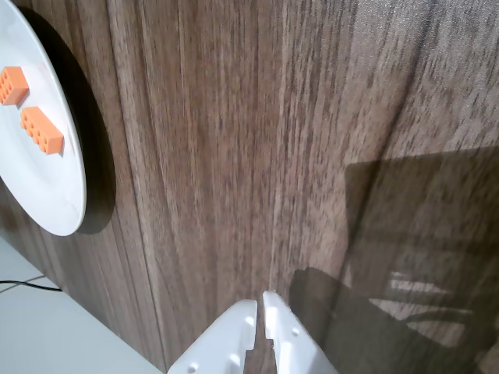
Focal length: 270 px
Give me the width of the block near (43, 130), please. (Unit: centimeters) 1.9 cm.
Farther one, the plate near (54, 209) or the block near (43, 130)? The plate.
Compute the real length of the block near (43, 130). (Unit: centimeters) 4.3 cm.
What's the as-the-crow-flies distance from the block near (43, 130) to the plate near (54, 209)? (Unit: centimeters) 7.8 cm.
